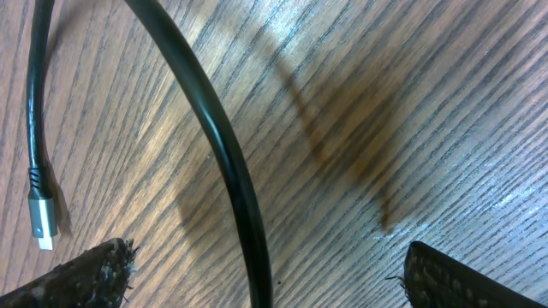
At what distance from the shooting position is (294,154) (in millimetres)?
110

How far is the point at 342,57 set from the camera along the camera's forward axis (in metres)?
0.10

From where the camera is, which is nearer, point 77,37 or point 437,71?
point 437,71

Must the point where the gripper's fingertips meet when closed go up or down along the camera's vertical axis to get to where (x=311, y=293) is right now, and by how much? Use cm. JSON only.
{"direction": "down", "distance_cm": 3.1}

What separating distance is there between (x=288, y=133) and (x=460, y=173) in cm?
6.4

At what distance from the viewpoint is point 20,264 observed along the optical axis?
16.9 cm

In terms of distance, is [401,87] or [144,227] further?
[144,227]

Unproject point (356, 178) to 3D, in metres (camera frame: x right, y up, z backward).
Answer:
(0.033, -0.010, -0.108)

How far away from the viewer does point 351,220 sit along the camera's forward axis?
113 millimetres

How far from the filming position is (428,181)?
10.2 centimetres

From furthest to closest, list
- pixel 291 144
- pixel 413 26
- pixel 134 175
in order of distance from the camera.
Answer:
1. pixel 134 175
2. pixel 291 144
3. pixel 413 26

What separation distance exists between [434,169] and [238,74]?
8.0 cm

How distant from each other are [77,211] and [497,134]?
19.0 cm

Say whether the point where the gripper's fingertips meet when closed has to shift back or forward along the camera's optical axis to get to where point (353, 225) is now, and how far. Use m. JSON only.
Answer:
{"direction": "forward", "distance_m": 0.019}

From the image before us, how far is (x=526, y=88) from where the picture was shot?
8.7 centimetres

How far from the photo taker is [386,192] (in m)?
0.11

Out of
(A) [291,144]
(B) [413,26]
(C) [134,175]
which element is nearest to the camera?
(B) [413,26]

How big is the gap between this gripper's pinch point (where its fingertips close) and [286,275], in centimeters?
4.1

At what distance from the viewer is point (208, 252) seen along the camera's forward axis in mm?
135

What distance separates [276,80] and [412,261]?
3.08 inches

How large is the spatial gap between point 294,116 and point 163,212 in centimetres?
7.9

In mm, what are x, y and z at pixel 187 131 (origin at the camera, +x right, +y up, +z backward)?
(-36, 9, -117)

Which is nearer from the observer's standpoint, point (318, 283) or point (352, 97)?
point (352, 97)

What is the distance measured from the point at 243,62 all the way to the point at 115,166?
80 millimetres

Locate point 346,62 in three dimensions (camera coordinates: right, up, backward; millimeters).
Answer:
(26, 31, -96)

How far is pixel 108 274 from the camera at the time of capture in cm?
8.1

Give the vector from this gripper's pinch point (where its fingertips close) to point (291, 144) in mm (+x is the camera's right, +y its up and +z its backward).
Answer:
(8, 38, -14)
